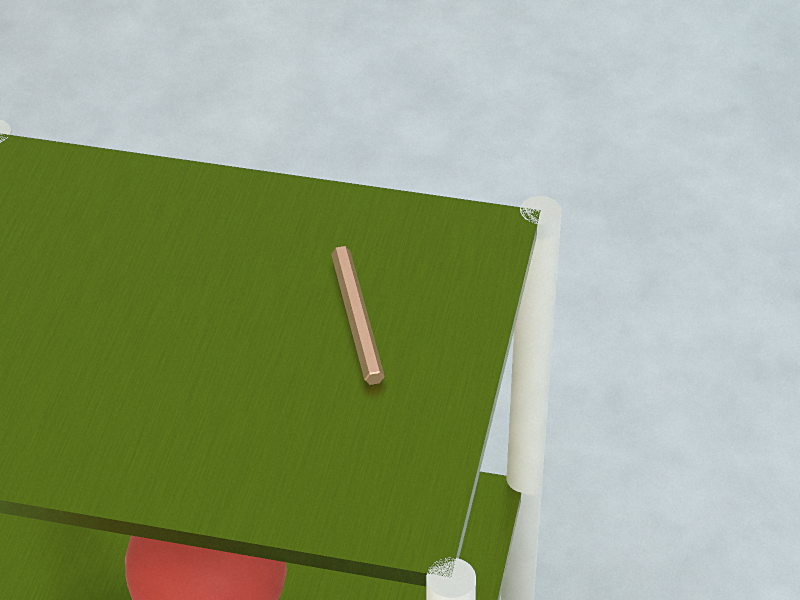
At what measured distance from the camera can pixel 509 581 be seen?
45.97 inches

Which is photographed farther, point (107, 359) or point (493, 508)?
point (493, 508)

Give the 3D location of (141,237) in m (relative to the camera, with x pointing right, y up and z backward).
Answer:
(-0.125, 0.030, -0.951)

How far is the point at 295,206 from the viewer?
96.6cm

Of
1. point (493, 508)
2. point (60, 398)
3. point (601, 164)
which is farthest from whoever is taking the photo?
point (601, 164)

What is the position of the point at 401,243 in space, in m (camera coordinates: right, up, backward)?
(0.001, 0.027, -0.947)

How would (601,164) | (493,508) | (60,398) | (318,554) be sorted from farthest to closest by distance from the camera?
(601,164) > (493,508) > (60,398) > (318,554)

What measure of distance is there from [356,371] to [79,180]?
0.625 feet

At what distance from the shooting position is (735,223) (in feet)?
5.152

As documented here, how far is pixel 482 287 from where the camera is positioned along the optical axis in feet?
3.038

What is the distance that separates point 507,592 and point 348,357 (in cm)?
33.0

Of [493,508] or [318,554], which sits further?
[493,508]

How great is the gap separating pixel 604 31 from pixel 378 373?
0.926m

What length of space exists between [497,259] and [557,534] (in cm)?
45.8

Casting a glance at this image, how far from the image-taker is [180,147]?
1639 mm

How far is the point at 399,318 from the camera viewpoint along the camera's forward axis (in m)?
0.912

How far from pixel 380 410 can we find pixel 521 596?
1.110ft

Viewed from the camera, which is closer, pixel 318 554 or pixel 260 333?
pixel 318 554

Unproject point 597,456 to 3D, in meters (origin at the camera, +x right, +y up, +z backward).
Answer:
(0.141, -0.112, -1.403)

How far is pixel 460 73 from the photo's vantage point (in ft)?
5.591

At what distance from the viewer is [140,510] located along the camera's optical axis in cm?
83.5

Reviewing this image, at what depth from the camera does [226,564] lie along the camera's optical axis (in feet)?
3.232

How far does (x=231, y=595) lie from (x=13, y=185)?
232 millimetres
